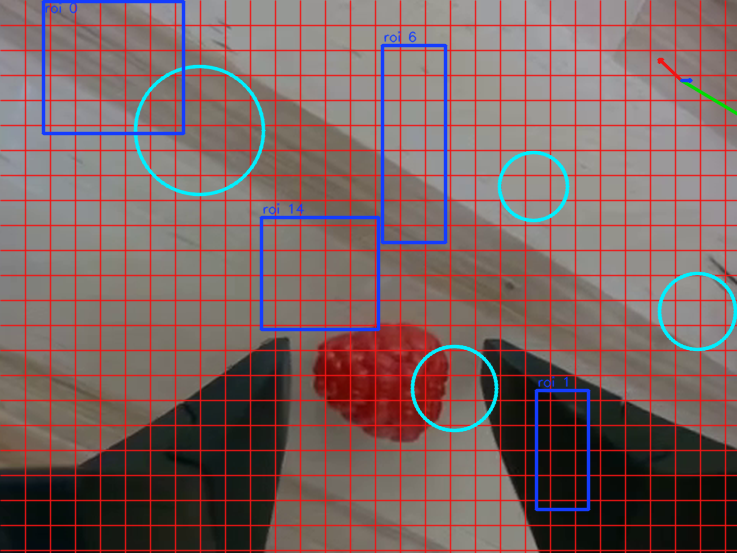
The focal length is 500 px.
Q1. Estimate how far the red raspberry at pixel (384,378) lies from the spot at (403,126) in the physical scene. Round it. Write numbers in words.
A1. five centimetres

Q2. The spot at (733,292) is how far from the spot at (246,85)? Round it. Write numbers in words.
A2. twelve centimetres

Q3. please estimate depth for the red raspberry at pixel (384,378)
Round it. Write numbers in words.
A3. ten centimetres

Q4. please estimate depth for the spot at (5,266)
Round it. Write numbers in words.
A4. ten centimetres

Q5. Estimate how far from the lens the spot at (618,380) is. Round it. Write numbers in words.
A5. twelve centimetres

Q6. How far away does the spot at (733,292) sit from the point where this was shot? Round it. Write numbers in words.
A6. twelve centimetres

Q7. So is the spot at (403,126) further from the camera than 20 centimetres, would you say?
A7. no

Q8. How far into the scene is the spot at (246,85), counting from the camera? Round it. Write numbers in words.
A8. ten centimetres

